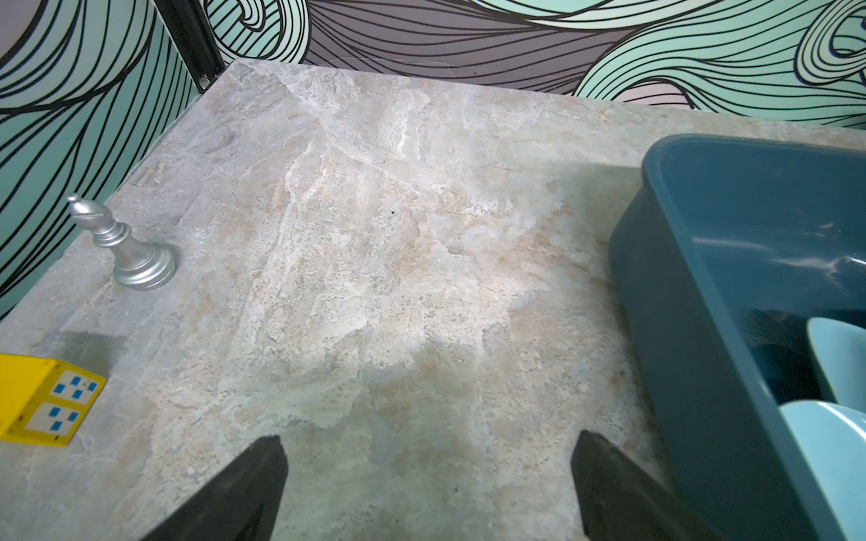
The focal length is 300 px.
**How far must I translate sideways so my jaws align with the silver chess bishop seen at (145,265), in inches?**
6.4 inches to the left, more or less.

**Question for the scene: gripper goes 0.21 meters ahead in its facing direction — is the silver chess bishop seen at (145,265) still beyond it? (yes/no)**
No

